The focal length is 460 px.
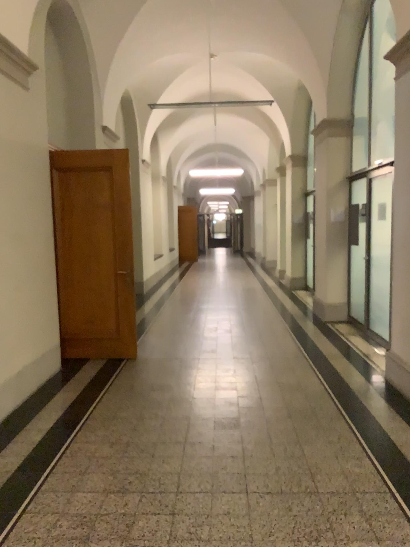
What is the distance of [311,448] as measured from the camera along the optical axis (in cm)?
308

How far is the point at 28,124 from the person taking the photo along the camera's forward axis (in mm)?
4145

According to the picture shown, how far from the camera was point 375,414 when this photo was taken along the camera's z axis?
11.7 feet

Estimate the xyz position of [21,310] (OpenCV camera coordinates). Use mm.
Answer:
(-1608, 330, 3996)

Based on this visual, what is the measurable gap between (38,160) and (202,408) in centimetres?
280

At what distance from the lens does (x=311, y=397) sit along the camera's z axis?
3.96m

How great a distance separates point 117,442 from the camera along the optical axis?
321 centimetres

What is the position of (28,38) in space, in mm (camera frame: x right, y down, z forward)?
(-1585, -2077, 4082)

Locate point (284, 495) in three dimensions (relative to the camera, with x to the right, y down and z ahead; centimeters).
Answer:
(44, 125, 257)

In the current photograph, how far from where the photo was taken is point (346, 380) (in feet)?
14.4

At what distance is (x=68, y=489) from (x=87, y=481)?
4.9 inches

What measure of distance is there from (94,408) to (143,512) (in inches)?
59.5

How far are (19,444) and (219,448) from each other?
1406 millimetres

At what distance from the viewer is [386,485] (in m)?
2.66

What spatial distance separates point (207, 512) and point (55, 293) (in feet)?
10.1

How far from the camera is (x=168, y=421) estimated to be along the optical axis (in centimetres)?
354

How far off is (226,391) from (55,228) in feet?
7.98

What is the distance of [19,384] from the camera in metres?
3.90
